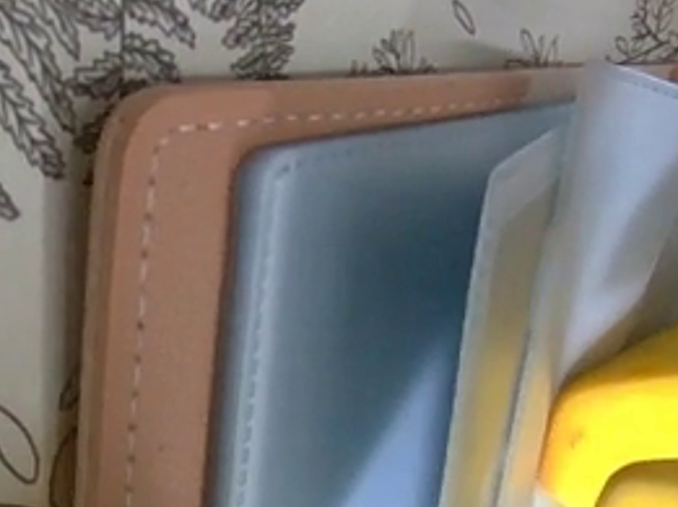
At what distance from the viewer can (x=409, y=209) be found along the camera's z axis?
0.347ft

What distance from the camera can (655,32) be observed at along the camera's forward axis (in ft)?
0.504

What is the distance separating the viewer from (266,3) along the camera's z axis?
0.292 ft

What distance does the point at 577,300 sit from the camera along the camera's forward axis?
14.4cm

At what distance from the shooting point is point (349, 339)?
4.03 inches

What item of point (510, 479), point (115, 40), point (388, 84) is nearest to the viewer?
point (115, 40)

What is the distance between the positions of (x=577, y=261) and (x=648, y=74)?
0.092 feet

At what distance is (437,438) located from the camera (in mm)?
123

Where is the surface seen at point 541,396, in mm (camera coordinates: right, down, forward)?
(27, 19, 143)

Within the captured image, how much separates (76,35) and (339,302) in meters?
0.038

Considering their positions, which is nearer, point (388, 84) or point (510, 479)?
point (388, 84)

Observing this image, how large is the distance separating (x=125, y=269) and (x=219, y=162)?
0.041 ft

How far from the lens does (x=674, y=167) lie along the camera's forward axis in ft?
0.520

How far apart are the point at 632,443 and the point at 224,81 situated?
0.087m

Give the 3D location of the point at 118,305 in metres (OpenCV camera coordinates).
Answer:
(-0.017, 0.004, 0.078)

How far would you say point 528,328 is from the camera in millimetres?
136

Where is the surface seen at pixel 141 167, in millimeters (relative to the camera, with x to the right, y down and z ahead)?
(-15, -7, 77)

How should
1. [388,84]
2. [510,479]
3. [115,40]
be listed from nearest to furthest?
1. [115,40]
2. [388,84]
3. [510,479]

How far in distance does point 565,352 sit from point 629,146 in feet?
0.095

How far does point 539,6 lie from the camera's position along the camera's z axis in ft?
0.414

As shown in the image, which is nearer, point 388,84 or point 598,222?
point 388,84
